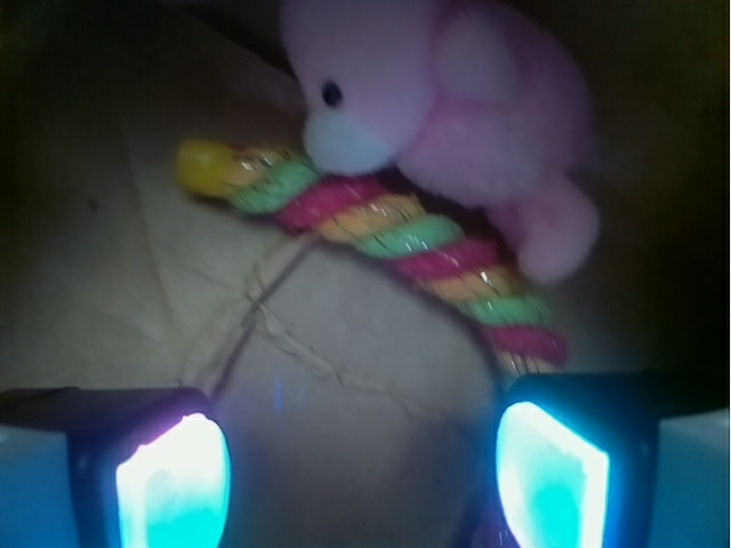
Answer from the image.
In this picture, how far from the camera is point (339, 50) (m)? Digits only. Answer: 0.06
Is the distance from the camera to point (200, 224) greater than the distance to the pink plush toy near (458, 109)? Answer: yes
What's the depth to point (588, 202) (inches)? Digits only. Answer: 3
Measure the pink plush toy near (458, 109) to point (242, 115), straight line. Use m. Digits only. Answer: 0.06
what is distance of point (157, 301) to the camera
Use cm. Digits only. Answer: 9
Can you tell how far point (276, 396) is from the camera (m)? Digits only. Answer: 0.10
